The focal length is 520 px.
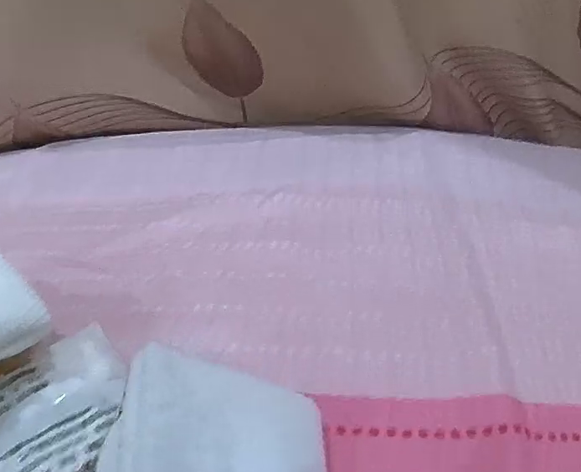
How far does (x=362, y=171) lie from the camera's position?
0.937 feet

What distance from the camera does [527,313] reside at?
0.651 ft

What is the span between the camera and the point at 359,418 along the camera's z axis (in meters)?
0.158

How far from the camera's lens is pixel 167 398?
0.116 meters

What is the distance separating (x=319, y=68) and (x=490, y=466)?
0.778ft

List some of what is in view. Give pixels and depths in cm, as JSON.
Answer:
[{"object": "printed plastic packet", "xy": [33, 457], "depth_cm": 12.5}]

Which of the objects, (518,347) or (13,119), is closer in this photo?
(518,347)

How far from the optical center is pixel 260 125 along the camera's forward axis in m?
0.337

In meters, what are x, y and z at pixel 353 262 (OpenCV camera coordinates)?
(0.027, 0.011, 0.223)

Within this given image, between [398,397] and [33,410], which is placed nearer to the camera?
[33,410]

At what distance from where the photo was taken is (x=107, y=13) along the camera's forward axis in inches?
11.40

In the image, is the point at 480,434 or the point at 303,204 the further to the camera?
the point at 303,204

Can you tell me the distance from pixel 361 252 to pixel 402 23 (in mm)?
151

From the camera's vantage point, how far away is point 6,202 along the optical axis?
0.929ft

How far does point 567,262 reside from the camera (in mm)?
228

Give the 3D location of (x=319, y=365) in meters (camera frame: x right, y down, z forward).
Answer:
(0.010, 0.045, 0.177)

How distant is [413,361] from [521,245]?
0.099 m

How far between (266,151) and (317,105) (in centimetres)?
4.9
